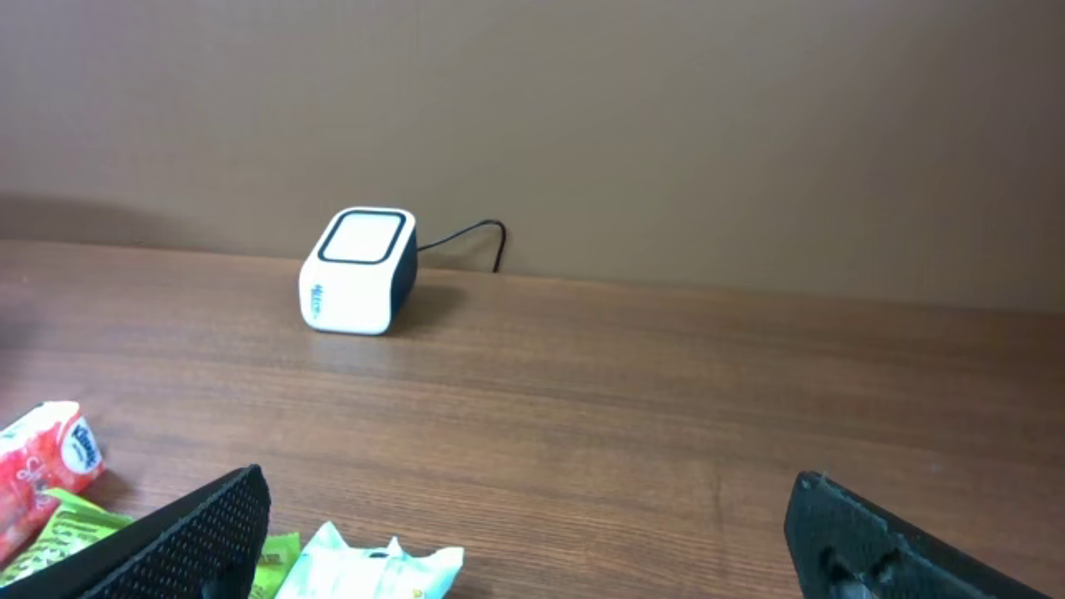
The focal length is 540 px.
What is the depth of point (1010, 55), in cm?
47.0
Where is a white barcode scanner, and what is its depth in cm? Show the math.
Position in the image: (360, 267)
Edges: (302, 266), (415, 273)
Size in the image = √((415 − 302)² + (273 − 266)²) = 113 px
Physical size ≈ 10.5 cm
Distance from the camera = focal length × physical size / size in the image = 540 × 10.5 / 113 = 50.2 cm
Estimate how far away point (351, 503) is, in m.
0.33
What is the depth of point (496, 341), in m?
0.49
